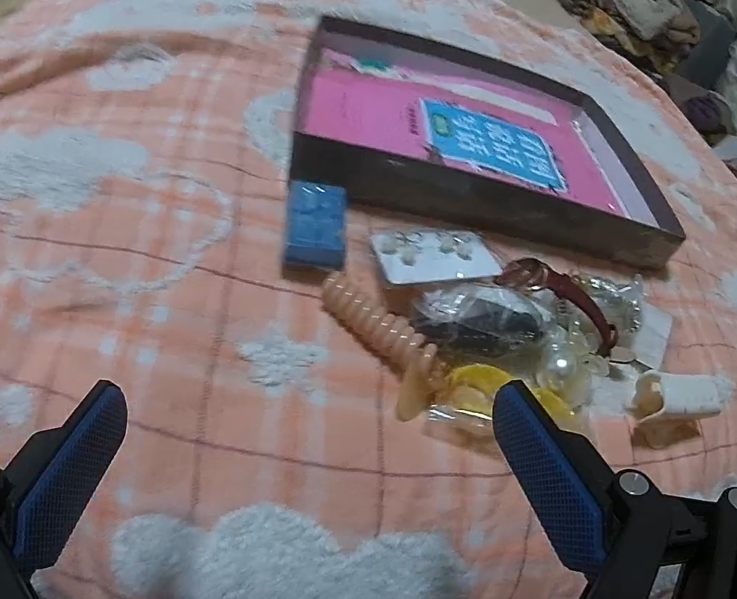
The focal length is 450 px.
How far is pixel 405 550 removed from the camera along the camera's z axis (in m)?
0.171

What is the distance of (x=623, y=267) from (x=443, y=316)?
7.40 inches

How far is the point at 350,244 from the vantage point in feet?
0.803

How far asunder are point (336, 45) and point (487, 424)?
36.2 centimetres

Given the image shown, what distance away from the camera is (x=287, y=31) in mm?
390

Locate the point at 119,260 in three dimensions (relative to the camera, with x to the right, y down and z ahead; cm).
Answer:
(-12.3, -1.8, 19.7)

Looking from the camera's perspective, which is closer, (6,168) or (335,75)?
(6,168)

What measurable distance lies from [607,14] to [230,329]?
1.918 metres

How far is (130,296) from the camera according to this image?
7.48 inches

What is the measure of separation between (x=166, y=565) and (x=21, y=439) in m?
0.083

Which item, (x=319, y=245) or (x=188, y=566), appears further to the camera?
(x=319, y=245)

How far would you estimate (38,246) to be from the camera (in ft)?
0.616

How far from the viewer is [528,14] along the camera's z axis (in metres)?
0.777

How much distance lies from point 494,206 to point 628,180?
20.2 centimetres

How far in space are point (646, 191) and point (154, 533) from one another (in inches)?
16.75

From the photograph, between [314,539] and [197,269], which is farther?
[197,269]

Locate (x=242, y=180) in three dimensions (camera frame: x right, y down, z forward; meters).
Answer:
(-0.073, -0.070, 0.249)

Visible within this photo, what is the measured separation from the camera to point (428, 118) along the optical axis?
1.109 feet

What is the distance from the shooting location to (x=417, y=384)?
0.198 m

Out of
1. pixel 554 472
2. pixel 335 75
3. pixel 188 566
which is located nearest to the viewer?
pixel 554 472

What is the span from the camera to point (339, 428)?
188 millimetres

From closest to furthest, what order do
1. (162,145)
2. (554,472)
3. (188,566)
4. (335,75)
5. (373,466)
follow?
(554,472), (188,566), (373,466), (162,145), (335,75)

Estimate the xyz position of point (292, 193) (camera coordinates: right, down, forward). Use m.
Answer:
(-0.038, -0.054, 0.222)
